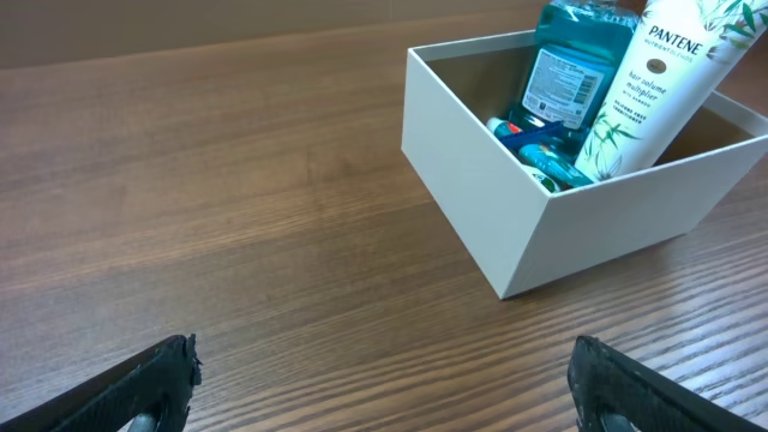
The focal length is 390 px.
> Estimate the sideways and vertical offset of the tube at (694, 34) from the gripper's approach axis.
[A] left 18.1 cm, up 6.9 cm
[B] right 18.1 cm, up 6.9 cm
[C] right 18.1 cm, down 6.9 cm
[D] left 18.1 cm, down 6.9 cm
B
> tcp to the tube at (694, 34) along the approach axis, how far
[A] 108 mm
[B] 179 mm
B
